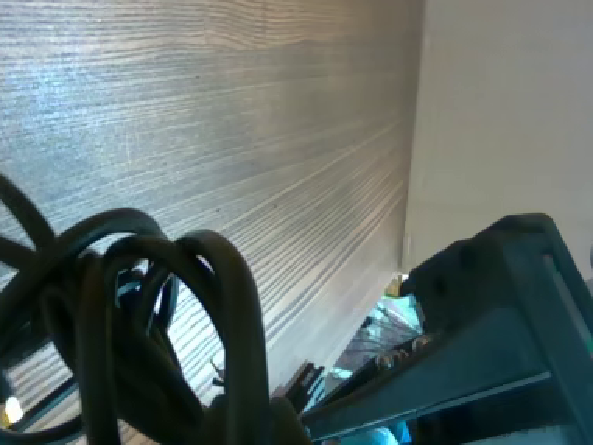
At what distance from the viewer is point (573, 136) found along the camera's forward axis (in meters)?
0.738

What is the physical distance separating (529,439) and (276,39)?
0.335m

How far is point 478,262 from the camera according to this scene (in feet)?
0.480

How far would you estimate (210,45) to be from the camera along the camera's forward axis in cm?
31.7

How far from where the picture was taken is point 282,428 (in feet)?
0.251

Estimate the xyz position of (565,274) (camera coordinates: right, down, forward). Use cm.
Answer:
(7.2, 1.4, 14.2)

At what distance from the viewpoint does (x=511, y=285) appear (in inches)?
5.34

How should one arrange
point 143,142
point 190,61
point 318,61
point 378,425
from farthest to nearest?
point 318,61 > point 190,61 > point 143,142 > point 378,425

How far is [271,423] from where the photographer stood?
0.077 metres

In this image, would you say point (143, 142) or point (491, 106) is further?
point (491, 106)

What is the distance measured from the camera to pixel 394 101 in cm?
69.9

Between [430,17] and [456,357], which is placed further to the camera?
[430,17]

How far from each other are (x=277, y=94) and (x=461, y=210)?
0.527 m

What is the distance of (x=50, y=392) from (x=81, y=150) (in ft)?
0.400

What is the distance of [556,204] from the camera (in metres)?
0.776

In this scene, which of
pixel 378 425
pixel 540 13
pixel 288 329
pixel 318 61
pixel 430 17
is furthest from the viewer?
pixel 430 17

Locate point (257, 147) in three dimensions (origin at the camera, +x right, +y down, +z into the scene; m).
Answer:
(-0.031, -0.058, 0.390)

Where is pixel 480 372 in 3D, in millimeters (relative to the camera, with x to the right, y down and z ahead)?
(45, 37, 127)

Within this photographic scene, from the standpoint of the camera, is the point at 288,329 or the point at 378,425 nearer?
the point at 378,425

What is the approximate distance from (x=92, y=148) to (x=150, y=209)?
0.183 ft

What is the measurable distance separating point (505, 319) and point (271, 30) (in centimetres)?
30.8

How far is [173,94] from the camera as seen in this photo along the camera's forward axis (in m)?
0.292

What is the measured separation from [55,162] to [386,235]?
0.621 m
